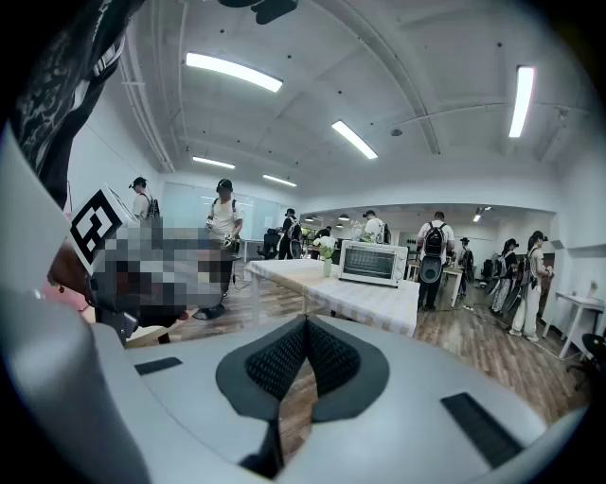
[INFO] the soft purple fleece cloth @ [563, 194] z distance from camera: not visible
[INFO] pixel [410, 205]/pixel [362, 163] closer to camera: pixel [410, 205]
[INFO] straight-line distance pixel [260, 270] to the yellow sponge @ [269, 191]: not in frame
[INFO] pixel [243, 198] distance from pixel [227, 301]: 4.17 metres
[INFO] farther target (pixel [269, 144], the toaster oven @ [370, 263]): pixel [269, 144]
